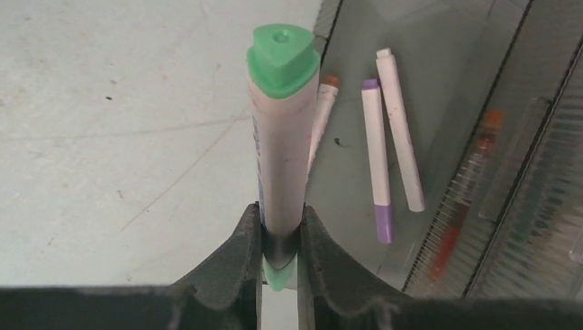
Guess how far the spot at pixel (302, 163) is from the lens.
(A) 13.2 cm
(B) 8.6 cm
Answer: (B) 8.6 cm
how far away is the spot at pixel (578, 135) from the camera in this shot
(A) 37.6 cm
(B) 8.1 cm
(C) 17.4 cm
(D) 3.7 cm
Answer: (C) 17.4 cm
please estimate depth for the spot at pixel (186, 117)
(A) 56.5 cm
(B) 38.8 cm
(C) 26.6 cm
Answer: (C) 26.6 cm
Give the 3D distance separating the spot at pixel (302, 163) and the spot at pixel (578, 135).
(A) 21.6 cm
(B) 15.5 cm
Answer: (B) 15.5 cm
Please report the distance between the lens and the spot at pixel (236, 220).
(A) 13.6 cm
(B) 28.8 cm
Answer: (B) 28.8 cm
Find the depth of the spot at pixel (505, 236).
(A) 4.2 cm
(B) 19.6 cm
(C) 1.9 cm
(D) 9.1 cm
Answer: (B) 19.6 cm
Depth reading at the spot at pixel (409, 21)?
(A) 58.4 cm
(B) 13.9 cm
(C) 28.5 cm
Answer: (C) 28.5 cm
